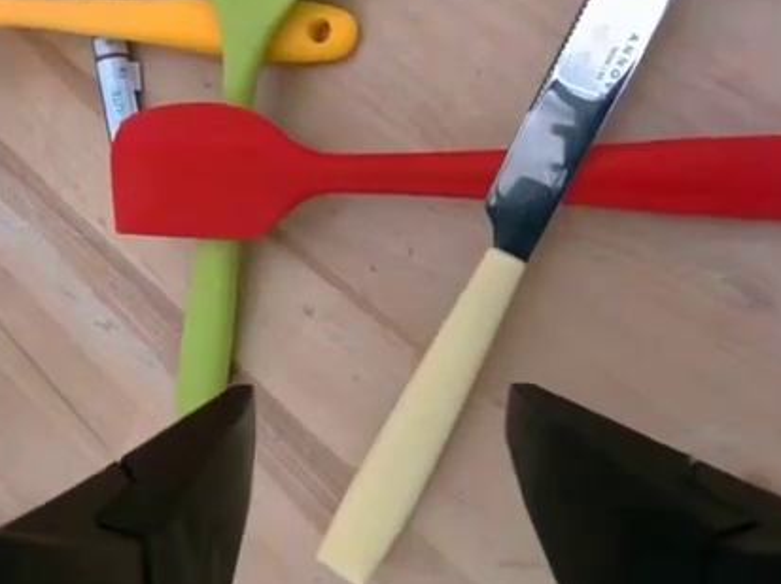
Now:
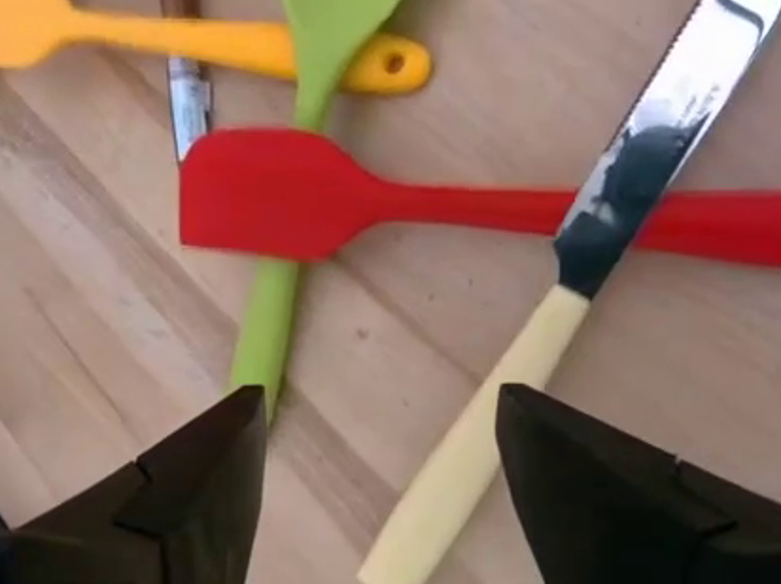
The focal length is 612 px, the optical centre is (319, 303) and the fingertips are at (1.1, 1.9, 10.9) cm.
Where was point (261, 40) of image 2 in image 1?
[185, 15]
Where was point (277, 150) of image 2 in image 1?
[205, 126]
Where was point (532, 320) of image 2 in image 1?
[470, 285]
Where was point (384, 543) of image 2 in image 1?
[342, 521]
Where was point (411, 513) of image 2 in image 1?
[366, 489]
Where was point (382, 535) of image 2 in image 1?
[339, 513]
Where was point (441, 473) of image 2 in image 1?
[393, 447]
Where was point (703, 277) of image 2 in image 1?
[634, 230]
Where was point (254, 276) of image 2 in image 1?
[195, 260]
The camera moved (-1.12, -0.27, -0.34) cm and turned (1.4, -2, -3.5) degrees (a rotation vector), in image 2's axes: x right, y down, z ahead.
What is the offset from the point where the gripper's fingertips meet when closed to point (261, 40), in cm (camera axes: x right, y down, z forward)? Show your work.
In image 1: (185, 15)
Lens distortion: small
With the camera's turn undone = (185, 15) rotated by (-1.4, 2, 3.5) degrees = (226, 28)
Shift in x = 226 − 261 = -35 px
Pixels from centre = 226 − 319 = -93 px
Depth = (focal length × move right − pixels from centre × move ahead) ÷ shift = (612 × (-1.12) − (-93) × (-0.34)) ÷ (-35) = (-685.44 − 31.62) ÷ (-35) = -717.06 ÷ (-35) = 20.5 cm
Right of the camera = (x − centre x) × depth ÷ focal length = (261 − 319) × 20.5 ÷ 612 = -1.9 cm
Down from the camera = (y − centre y) × depth ÷ focal length = (40 − 303) × 20.5 ÷ 612 = -8.8 cm
Offset = (right, down, depth) − fingertips = (-1.9, -8.8, 20.5) − (1.1, 1.9, 10.9) = (-3.0, -10.7, 9.6) cm
Between the fingers? no
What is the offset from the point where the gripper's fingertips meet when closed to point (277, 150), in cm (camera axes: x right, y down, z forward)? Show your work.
In image 1: (205, 126)
Lens distortion: small
With the camera's turn undone = (205, 126) rotated by (-1.4, 2, 3.5) degrees = (238, 137)
Shift in x = 238 − 277 = -39 px
Pixels from centre = 238 − 319 = -81 px
Depth = (focal length × move right − pixels from centre × move ahead) ÷ shift = (612 × (-1.12) − (-81) × (-0.34)) ÷ (-39) = (-685.44 − 27.54) ÷ (-39) = -712.98 ÷ (-39) = 18.3 cm
Right of the camera = (x − centre x) × depth ÷ focal length = (277 − 319) × 18.3 ÷ 612 = -1.3 cm
Down from the camera = (y − centre y) × depth ÷ focal length = (150 − 303) × 18.3 ÷ 612 = -4.6 cm
Offset = (right, down, depth) − fingertips = (-1.3, -4.6, 18.3) − (1.1, 1.9, 10.9) = (-2.4, -6.5, 7.4) cm
Between the fingers? no
